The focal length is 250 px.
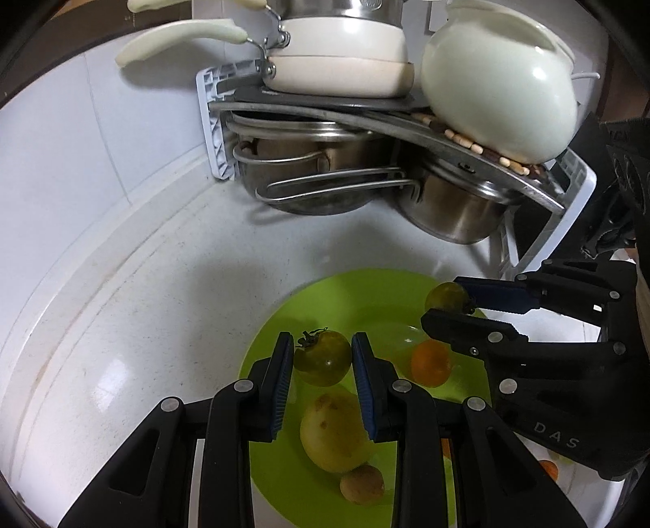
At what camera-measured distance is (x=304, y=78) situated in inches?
6.84

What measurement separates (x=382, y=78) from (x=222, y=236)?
0.754 ft

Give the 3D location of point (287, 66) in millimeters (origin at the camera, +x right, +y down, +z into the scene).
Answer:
(-32, -193, 169)

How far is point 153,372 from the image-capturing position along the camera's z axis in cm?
16.2

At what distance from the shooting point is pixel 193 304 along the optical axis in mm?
204

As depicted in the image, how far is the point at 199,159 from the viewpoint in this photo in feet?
0.914

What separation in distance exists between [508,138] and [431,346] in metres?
0.168

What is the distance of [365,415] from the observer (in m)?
0.079

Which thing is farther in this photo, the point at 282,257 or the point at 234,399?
the point at 282,257

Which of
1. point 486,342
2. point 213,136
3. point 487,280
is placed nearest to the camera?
point 486,342

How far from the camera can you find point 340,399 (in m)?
0.122

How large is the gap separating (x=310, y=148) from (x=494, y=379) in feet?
0.703

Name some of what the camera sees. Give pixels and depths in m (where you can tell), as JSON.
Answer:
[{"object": "green plate", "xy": [268, 349]}, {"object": "tabletop", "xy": [163, 305], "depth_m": 0.200}]

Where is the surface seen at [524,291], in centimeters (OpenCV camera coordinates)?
(10.7, 0.8, 10.1)

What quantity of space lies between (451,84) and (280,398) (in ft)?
0.714

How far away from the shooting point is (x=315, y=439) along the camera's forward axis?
10.9 centimetres

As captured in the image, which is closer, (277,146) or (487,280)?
(487,280)

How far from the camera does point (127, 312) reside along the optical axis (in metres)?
0.191
